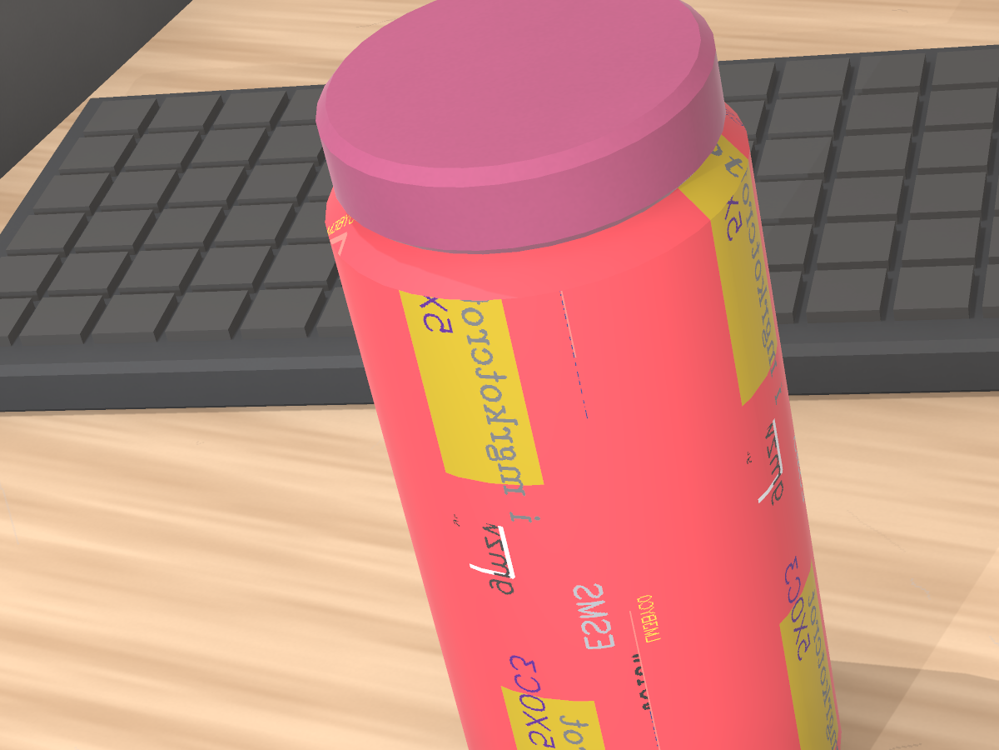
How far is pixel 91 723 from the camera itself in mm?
520

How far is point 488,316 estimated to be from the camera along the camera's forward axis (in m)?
0.379

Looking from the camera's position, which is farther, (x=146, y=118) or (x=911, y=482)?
(x=146, y=118)

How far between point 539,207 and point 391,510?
0.198 meters

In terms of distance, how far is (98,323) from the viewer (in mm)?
612

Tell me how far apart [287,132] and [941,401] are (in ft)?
0.667

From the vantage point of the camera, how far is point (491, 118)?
0.380 meters

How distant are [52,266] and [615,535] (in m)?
0.274

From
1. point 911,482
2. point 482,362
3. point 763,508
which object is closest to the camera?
point 482,362

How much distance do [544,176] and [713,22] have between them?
0.354 meters

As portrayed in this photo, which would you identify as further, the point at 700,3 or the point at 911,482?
the point at 700,3

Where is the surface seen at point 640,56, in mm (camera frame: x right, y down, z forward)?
(21, -48, 387)

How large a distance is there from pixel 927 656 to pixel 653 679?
8.9cm

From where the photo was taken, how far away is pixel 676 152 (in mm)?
377

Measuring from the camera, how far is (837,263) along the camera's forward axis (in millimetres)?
573

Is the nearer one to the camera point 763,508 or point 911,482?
point 763,508

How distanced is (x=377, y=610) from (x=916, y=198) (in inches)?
6.31

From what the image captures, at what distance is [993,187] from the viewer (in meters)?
0.591

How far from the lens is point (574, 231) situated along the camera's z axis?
0.374 m

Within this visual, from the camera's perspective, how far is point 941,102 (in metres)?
0.619

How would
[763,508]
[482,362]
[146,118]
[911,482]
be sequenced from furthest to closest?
[146,118], [911,482], [763,508], [482,362]

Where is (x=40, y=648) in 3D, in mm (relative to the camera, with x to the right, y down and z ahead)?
(-97, 58, 543)

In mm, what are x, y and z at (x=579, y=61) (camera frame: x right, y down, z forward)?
(12, -48, 389)
